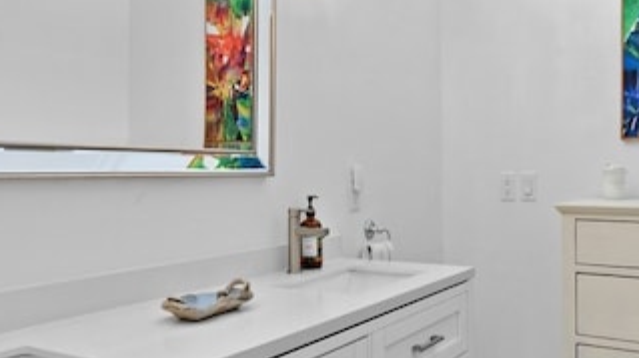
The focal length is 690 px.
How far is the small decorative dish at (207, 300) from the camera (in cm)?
145.1
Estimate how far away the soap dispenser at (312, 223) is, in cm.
203.3
